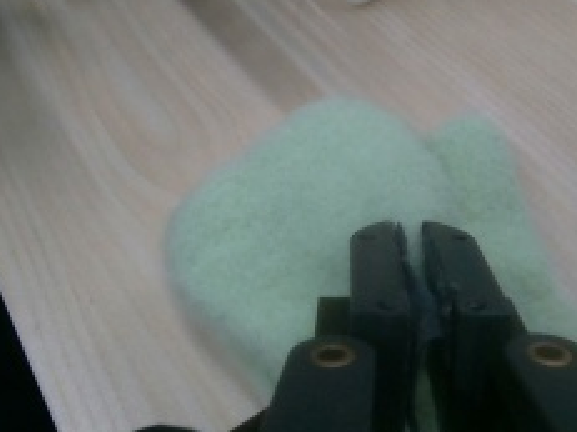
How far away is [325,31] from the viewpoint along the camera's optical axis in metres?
0.182

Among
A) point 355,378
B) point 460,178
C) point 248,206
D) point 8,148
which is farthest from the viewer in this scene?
point 8,148

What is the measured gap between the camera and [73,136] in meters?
0.187

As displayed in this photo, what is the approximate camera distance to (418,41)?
17.1cm

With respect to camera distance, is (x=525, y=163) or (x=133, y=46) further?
(x=133, y=46)

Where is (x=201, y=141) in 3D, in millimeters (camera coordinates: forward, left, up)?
(173, 26, 23)

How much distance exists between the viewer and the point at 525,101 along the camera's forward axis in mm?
151

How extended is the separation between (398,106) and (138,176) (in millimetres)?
82

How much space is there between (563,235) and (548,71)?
5.4cm

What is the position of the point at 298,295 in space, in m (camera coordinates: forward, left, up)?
(0.123, -0.003, -0.018)

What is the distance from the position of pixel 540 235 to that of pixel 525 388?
8.0cm

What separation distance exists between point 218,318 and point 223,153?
5.2 cm

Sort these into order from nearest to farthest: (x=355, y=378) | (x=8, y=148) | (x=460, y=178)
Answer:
1. (x=355, y=378)
2. (x=460, y=178)
3. (x=8, y=148)

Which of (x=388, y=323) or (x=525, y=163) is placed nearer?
(x=388, y=323)

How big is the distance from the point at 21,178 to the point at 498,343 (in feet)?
0.530

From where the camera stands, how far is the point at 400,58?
169 millimetres

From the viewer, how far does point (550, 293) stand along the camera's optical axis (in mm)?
118

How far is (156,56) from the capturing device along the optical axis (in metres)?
0.195

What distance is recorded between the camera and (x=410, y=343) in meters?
0.076

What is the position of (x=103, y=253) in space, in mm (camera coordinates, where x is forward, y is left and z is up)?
(162, 52, -11)

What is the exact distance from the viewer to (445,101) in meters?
0.158
